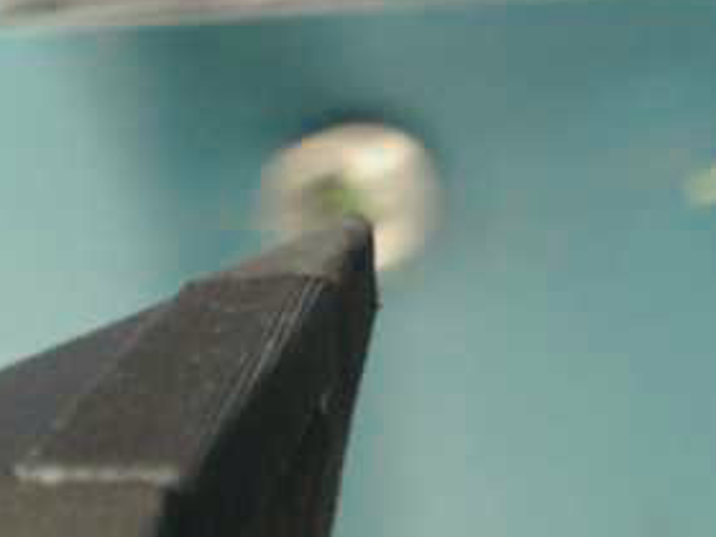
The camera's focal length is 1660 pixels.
By my estimate, the spot at pixel (423, 106) is 265 mm from the camera.
The distance from the camera to the spot at pixel (379, 116) is 266 mm.
The estimated distance from the spot at pixel (172, 262) to the spot at pixel (134, 129) is 23 mm.
Along the camera's viewing axis, the spot at pixel (134, 129) is 270 mm out.
Measured from the camera, the spot at pixel (676, 90) is 262 mm away.
